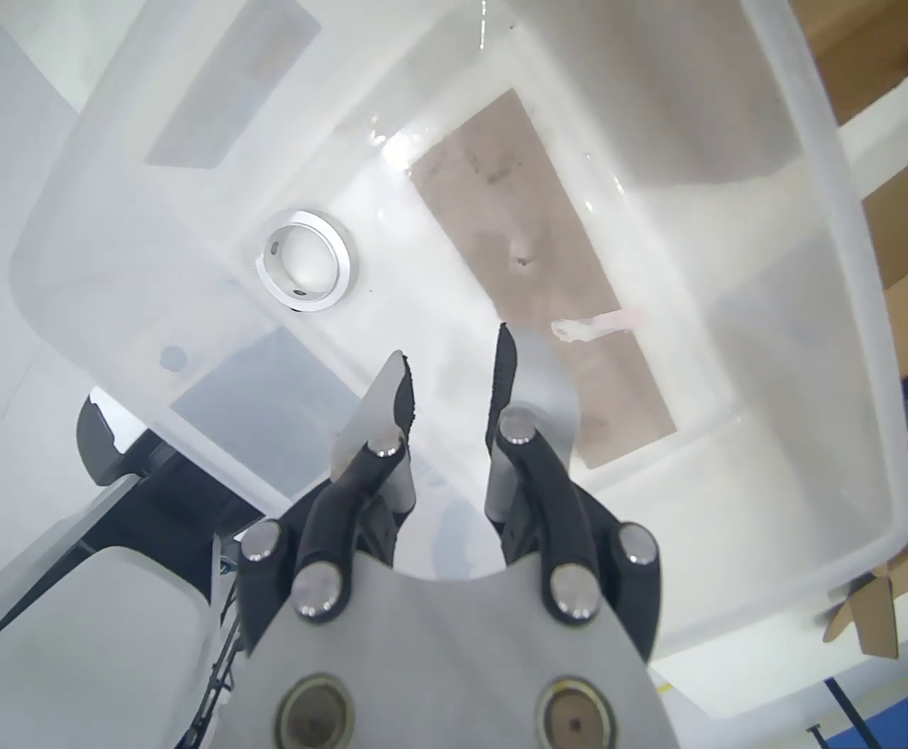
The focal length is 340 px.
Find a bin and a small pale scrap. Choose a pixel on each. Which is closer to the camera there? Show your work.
Bin: pixel (817, 177), depth: about 15.2 cm
Small pale scrap: pixel (598, 326), depth: about 18.7 cm
Comparison: 15.2 < 18.7
Closer to the camera: bin
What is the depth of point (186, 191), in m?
0.162
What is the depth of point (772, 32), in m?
0.126
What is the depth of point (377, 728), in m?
0.043
